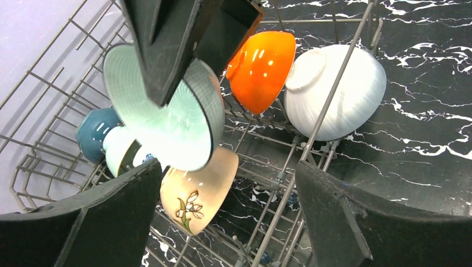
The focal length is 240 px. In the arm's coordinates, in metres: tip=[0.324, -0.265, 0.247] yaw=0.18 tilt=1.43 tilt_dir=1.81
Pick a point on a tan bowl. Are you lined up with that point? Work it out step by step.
Tan bowl: at (193, 190)
Where the gripper would land, going straight down: (294, 227)
Error right in the picture ≈ -0.080 m
Error up in the picture ≈ 0.022 m
Picture right, in the arm's axes = (cos(yaw), sin(yaw)) = (cos(0.18), sin(0.18)) = (0.984, 0.179)
Picture up, in the arm's axes = (-sin(yaw), cos(yaw)) = (-0.179, 0.984)
Move = error right · picture right + error up · picture up = -0.080 · (0.984, 0.179) + 0.022 · (-0.179, 0.984) = (-0.083, 0.007) m
New position = tip + move = (0.324, -0.265) + (-0.083, 0.007) = (0.241, -0.258) m
Length of the move = √((-0.083)² + 0.007²) = 0.083 m
Lined up (within 0.02 m)? 0.083 ≥ 0.02, so no
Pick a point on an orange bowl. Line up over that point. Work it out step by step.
Orange bowl: at (259, 66)
Where the gripper would land, going straight down: (294, 227)
Error right in the picture ≈ 0.007 m, ignoring height (the point only appears left of the landing spot because of the viewpoint)
Error up in the picture ≈ 0.159 m
Picture right, in the arm's axes = (cos(yaw), sin(yaw)) = (cos(0.18), sin(0.18)) = (0.984, 0.179)
Picture up, in the arm's axes = (-sin(yaw), cos(yaw)) = (-0.179, 0.984)
Move = error right · picture right + error up · picture up = 0.007 · (0.984, 0.179) + 0.159 · (-0.179, 0.984) = (-0.022, 0.158) m
New position = tip + move = (0.324, -0.265) + (-0.022, 0.158) = (0.302, -0.107) m
Length of the move = √((-0.022)² + 0.158²) = 0.160 m
Lined up before the move (within 0.02 m)? 0.160 ≥ 0.02, so no
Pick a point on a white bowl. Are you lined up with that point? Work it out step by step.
White bowl: at (358, 97)
Where the gripper would land, going straight down: (294, 227)
Error right in the picture ≈ 0.101 m
Error up in the picture ≈ 0.096 m
Picture right, in the arm's axes = (cos(yaw), sin(yaw)) = (cos(0.18), sin(0.18)) = (0.984, 0.179)
Picture up, in the arm's axes = (-sin(yaw), cos(yaw)) = (-0.179, 0.984)
Move = error right · picture right + error up · picture up = 0.101 · (0.984, 0.179) + 0.096 · (-0.179, 0.984) = (0.082, 0.113) m
New position = tip + move = (0.324, -0.265) + (0.082, 0.113) = (0.406, -0.152) m
Length of the move = √(0.082² + 0.113²) = 0.140 m
Lined up (within 0.02 m)? 0.140 ≥ 0.02, so no
